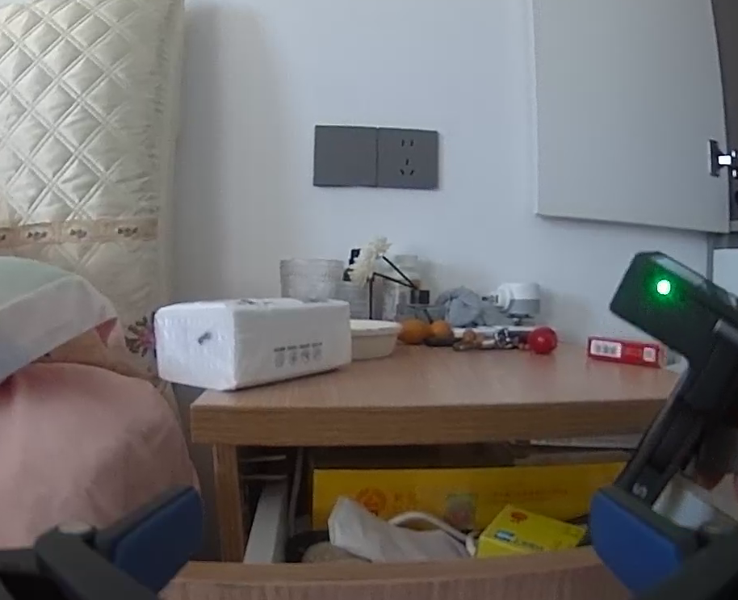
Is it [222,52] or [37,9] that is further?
[222,52]

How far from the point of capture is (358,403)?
0.362m

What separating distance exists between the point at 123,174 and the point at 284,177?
227 millimetres

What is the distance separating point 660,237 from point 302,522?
0.724m

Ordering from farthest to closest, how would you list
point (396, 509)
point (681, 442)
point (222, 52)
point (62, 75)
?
1. point (222, 52)
2. point (62, 75)
3. point (396, 509)
4. point (681, 442)

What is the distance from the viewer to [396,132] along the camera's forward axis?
2.635 feet

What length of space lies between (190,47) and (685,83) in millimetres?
753

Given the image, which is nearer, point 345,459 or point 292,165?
point 345,459

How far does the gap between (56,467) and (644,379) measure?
0.443 m

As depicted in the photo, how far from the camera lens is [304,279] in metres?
0.688

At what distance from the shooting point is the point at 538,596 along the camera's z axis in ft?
0.636

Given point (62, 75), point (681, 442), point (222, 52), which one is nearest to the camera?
point (681, 442)

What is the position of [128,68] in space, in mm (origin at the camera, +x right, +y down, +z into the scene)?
(-291, -284, 645)

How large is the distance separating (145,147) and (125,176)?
45mm

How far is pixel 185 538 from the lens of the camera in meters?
0.114

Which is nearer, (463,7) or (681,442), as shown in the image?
(681,442)

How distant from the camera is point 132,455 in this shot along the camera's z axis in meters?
0.448

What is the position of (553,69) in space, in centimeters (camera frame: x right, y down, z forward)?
(26.4, -34.2, 80.2)

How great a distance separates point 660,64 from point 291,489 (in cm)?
83.2

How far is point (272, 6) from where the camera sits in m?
0.775

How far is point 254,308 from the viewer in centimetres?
40.2

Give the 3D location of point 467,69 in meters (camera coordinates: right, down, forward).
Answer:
(0.137, -0.335, 0.811)

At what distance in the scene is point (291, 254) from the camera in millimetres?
794
